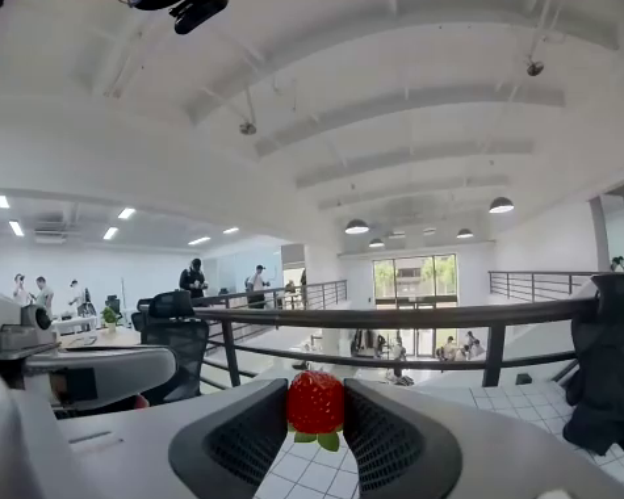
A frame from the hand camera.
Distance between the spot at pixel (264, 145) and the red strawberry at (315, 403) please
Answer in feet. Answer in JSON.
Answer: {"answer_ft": 13.2}
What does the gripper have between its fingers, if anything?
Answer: It is holding a red strawberry with green leaves.
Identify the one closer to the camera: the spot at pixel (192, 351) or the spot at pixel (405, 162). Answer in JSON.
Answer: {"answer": "spot at pixel (192, 351)"}
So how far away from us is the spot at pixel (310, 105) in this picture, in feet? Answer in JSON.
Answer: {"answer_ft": 8.9}
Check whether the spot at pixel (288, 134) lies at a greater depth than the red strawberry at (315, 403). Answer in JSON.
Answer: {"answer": true}
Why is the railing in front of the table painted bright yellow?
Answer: It isn't yellow; the railing is dark.
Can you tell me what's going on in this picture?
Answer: A gripper holds a strawberry over a pale table on an upper level, with a dark railing, office chairs and several people in a bright, white, high-ceilinged space beyond.
